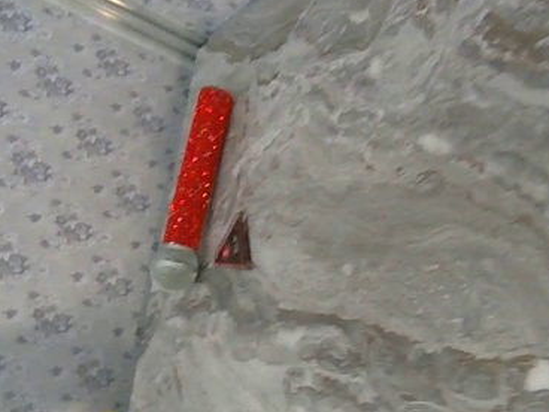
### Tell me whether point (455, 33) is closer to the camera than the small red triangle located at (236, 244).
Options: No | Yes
Yes

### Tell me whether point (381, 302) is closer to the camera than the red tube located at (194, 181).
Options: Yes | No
Yes

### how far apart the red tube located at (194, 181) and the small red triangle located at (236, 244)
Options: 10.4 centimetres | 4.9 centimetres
10.4 centimetres

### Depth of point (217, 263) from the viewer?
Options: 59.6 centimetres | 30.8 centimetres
59.6 centimetres

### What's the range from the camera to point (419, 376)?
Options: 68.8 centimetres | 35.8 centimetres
35.8 centimetres

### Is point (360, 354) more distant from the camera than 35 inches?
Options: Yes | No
No

